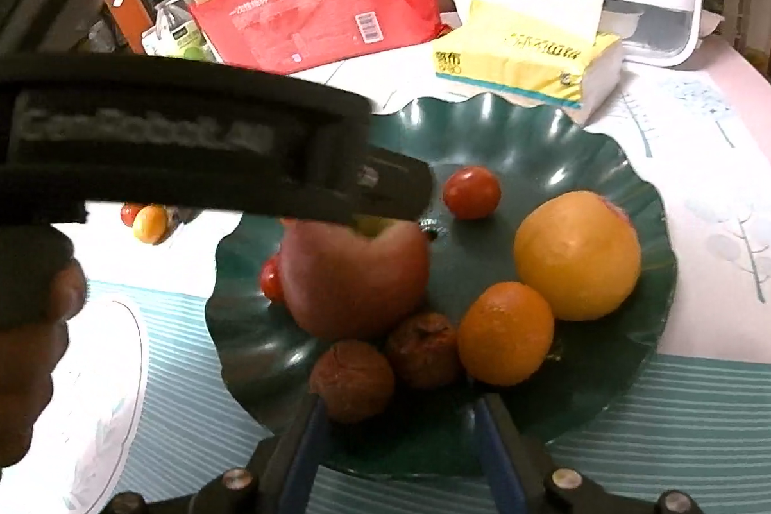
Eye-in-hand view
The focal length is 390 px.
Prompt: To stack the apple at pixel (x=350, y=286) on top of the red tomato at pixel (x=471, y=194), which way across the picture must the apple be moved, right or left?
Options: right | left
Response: right

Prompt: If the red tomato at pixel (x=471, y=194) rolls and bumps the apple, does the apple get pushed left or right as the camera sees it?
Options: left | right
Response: left

